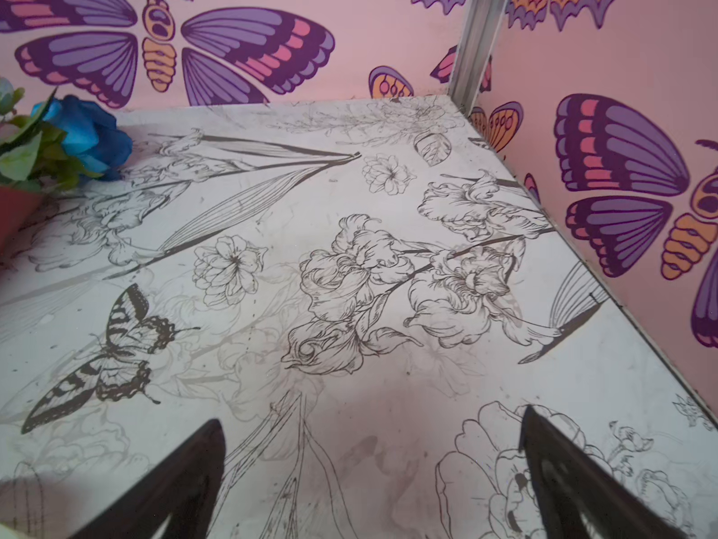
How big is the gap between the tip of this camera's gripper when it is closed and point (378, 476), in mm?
91

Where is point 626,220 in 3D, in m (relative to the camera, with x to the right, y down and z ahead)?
(0.254, -0.044, 0.274)

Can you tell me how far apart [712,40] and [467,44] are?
27.9cm

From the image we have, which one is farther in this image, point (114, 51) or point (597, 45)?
point (114, 51)

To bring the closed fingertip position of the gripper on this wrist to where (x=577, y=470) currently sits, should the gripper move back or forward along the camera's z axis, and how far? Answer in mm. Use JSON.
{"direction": "back", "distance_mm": 25}

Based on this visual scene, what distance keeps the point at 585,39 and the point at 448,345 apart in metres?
0.315

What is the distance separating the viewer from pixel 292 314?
0.722ft

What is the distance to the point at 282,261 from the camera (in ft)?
0.809

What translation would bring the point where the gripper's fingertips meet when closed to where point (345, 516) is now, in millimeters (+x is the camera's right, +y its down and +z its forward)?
(-10, 68, 61)

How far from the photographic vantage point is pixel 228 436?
0.574 feet

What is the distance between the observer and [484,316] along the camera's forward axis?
8.85 inches

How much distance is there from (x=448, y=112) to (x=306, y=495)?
41.8 cm

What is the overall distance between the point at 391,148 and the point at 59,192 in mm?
317

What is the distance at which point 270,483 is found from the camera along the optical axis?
0.537 feet

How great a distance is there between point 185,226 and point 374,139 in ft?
0.715

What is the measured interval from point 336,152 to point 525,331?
25.0 centimetres

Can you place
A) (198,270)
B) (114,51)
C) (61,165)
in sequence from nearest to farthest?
(198,270) < (61,165) < (114,51)

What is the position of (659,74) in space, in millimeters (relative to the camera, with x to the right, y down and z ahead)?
(244, -147, 230)

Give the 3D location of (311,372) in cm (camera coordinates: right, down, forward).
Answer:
(-3.0, 6.1, 19.7)

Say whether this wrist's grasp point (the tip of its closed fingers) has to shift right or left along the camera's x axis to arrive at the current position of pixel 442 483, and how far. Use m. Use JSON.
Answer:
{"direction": "right", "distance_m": 0.042}

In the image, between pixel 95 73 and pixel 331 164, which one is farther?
pixel 95 73

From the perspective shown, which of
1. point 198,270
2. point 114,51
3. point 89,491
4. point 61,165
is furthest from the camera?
point 114,51

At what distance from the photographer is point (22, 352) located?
7.80 inches

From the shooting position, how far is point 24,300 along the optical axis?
219mm

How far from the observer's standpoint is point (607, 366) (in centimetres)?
20.6

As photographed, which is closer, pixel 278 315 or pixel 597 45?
pixel 278 315

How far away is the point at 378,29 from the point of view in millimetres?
392
